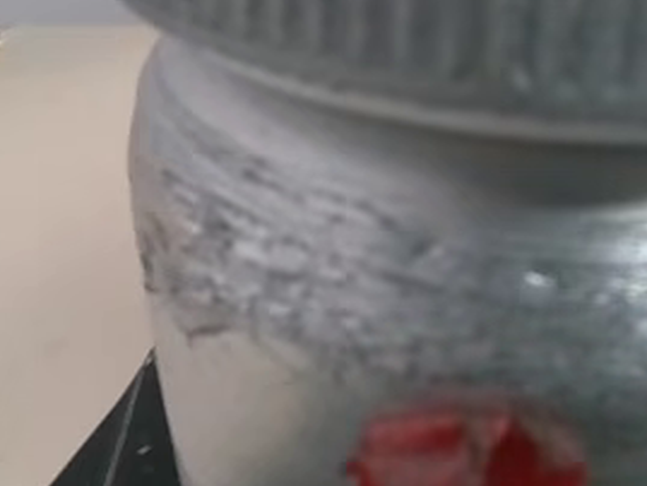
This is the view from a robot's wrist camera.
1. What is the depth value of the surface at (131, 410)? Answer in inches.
That's 2.9 in.
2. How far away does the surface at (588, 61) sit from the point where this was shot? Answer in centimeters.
Maybe 4.8 cm.
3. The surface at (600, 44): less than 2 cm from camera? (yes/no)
no
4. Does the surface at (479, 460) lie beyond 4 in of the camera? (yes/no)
no
